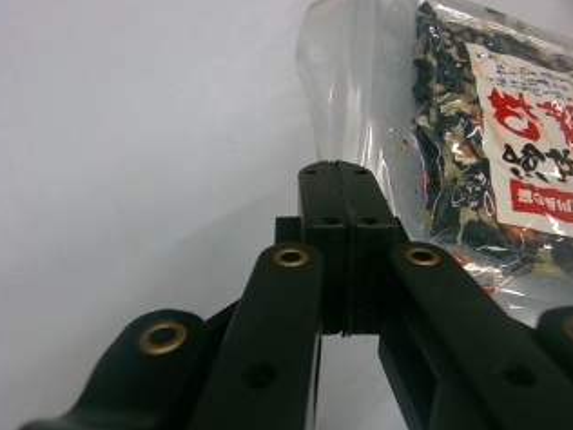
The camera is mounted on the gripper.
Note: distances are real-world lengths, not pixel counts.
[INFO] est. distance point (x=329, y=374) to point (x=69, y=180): 0.100 m
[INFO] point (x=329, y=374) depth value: 0.113 m
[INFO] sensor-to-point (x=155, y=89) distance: 0.153 m
